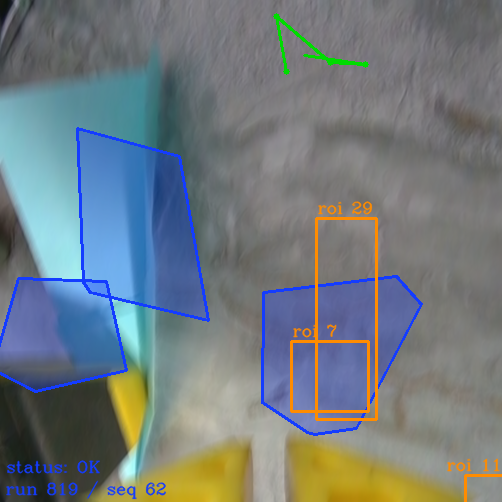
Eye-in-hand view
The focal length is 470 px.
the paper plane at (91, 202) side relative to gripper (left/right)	left
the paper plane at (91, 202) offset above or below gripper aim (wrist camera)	up: 1.9 cm
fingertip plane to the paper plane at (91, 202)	12.7 cm
